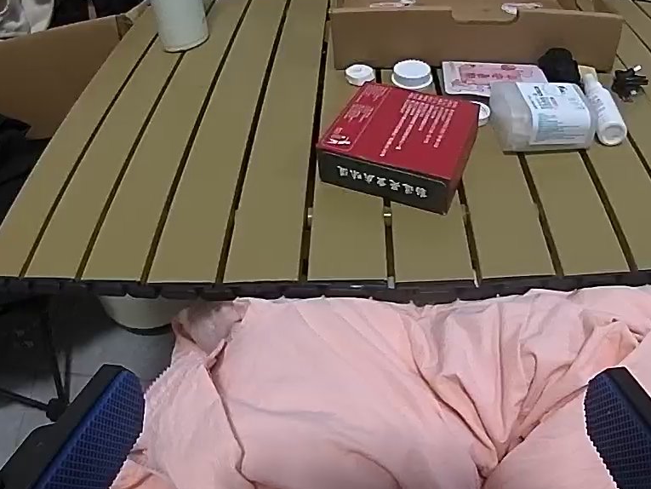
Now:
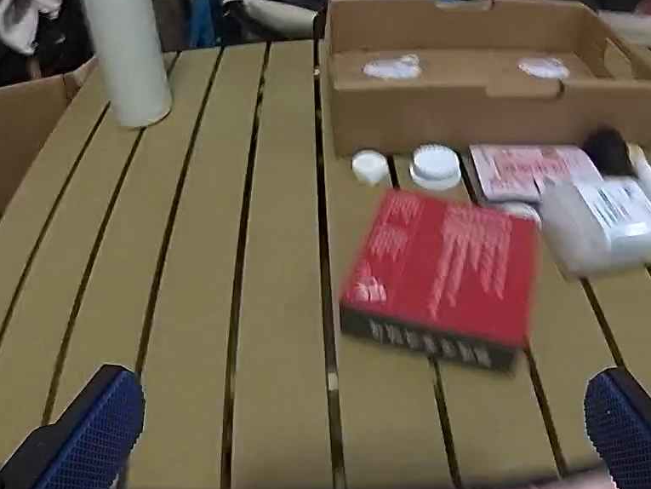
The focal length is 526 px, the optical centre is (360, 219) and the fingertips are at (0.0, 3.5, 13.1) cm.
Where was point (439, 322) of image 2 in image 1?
[385, 161]
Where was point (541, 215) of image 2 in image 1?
[489, 107]
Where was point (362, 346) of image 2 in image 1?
[334, 189]
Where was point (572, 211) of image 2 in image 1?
[509, 101]
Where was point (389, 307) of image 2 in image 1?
[349, 150]
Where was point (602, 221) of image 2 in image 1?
[532, 107]
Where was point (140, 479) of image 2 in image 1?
[155, 278]
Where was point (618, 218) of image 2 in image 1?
[546, 105]
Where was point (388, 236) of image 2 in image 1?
[358, 108]
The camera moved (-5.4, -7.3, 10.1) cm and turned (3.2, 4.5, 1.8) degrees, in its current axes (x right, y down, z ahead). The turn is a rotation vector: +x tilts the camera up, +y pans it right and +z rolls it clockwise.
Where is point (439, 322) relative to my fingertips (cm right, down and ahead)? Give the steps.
Match in image 1: (385, 161)
Lens distortion: small
Without the rotation = (385, 161) rotated by (-3.2, -4.5, -1.8) degrees = (342, 191)
Parallax in y = 191 - 322 = -131 px
Pixels from centre = 191 - 219 = -28 px
Depth = (focal length * move down - pixels from centre * move ahead) / parallax = (526 * (-7.3) - (-28) * 10.1) / (-131) = (-3839.8 - (-282.8)) / (-131) = -3557 / (-131) = 27.2 cm
Right of the camera = (x - centre x) * depth / focal length = (439 - 360) * 27.2 / 526 = 4.1 cm
Down from the camera = (y - centre y) * depth / focal length = (322 - 219) * 27.2 / 526 = 5.3 cm
From the fingertips = (right, down, depth) - fingertips = (4.1, 5.3, 27.2) - (0.0, 3.5, 13.1) = (4.1, 1.8, 14.1) cm
Between the fingers? no
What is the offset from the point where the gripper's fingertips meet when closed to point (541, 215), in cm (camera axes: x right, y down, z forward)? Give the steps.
Match in image 1: (489, 107)
Lens distortion: small
Without the rotation = (489, 107) rotated by (-3.2, -4.5, -1.8) degrees = (442, 136)
Parallax in x = 442 - 541 = -99 px
Pixels from centre = 442 - 360 = 82 px
Depth = (focal length * move right - pixels from centre * move ahead) / parallax = (526 * (-5.4) - 82 * 10.1) / (-99) = (-2840.4 - 828.2) / (-99) = -3668.6 / (-99) = 37.1 cm
Right of the camera ~ 13.3 cm
Down from the camera ~ -0.3 cm
From the fingertips = (right, down, depth) - fingertips = (13.3, -0.3, 37.1) - (0.0, 3.5, 13.1) = (13.3, -3.8, 24.0) cm
Between the fingers? no
